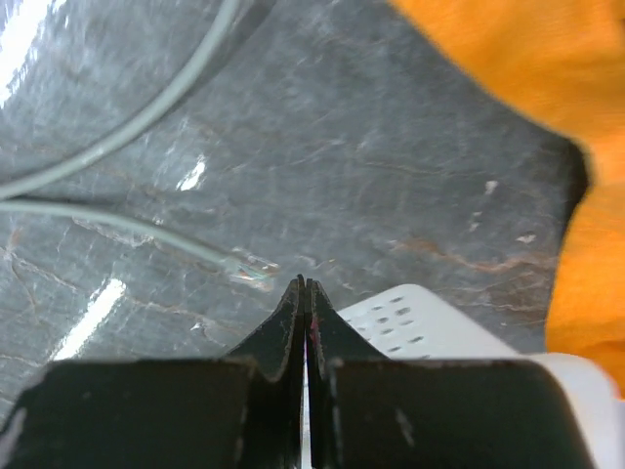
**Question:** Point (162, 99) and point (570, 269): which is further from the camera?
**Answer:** Point (570, 269)

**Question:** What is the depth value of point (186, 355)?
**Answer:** ~0.241 m

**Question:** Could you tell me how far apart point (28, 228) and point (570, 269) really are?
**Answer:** ~0.310 m

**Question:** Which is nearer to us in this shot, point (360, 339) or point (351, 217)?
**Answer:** Point (360, 339)

